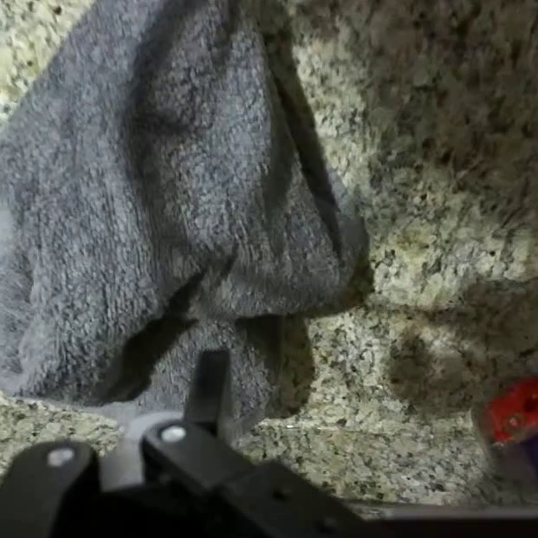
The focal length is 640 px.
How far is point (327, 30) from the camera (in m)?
0.368
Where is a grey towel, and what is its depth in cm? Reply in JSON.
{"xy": [145, 217], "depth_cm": 24.6}
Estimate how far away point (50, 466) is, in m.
0.104
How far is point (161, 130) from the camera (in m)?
0.257
